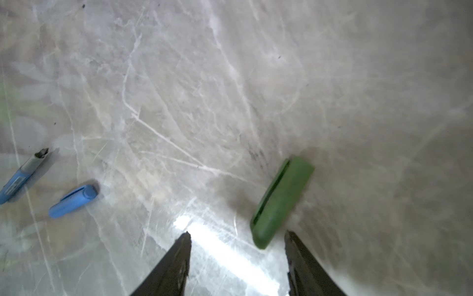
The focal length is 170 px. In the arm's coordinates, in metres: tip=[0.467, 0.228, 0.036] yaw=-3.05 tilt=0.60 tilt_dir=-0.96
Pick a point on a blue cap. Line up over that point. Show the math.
Blue cap: at (82, 194)
Spot straight below the gripper: (244, 226)
Offset right in the picture ≈ -0.155 m
Offset up in the picture ≈ 0.012 m
Picture right, in the arm's axes = (cos(yaw), sin(yaw)) = (cos(-3.05), sin(-3.05)) = (-0.996, -0.091)
Picture up, in the arm's axes = (-sin(yaw), cos(yaw)) = (0.091, -0.996)
Move = offset right * picture right + offset up * picture up = -0.155 * (-0.996, -0.091) + 0.012 * (0.091, -0.996) = (0.155, 0.002) m
New position = tip + move = (0.467, 0.228) + (0.155, 0.002) = (0.622, 0.230) m
Length of the move = sqrt(0.155^2 + 0.002^2) = 0.155 m
Lined up before the move (within 0.02 m)? 0.155 >= 0.02, so no
